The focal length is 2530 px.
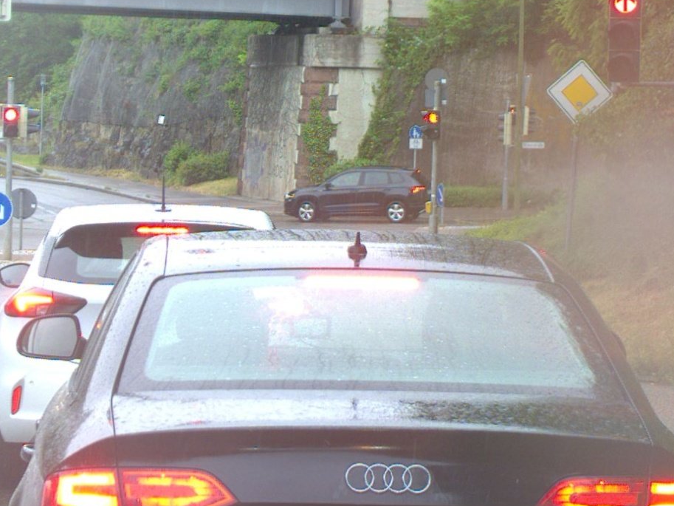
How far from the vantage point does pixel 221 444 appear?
18.4ft

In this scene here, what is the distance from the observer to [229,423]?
560 cm

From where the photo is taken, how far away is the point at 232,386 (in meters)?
5.64

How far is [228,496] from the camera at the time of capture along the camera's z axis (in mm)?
5551
